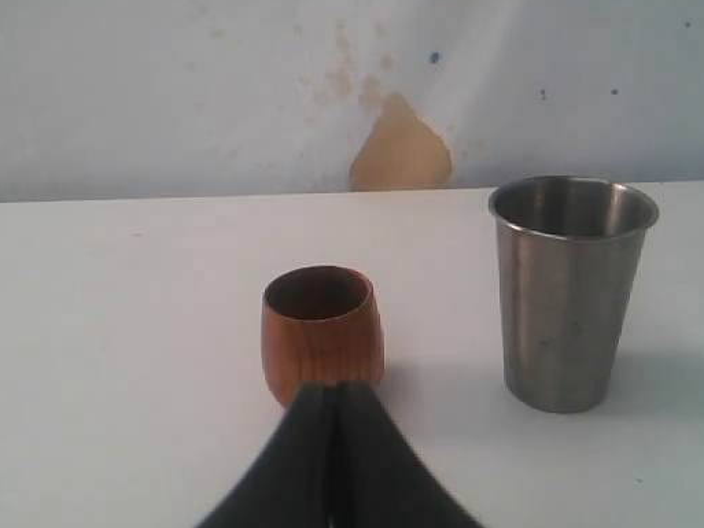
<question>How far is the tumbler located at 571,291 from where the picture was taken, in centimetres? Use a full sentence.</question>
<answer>The camera is separated from the tumbler located at 571,291 by 36.3 cm.</answer>
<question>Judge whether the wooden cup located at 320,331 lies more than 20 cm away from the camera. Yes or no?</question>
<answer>Yes.</answer>
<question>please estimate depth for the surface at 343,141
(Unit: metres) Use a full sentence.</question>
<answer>The distance from the camera to the surface at 343,141 is 0.768 m.</answer>
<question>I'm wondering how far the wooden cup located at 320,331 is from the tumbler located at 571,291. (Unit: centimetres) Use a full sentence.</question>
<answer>The Euclidean distance from the tumbler located at 571,291 to the wooden cup located at 320,331 measures 13.7 cm.</answer>
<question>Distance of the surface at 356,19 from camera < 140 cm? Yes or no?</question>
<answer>Yes.</answer>
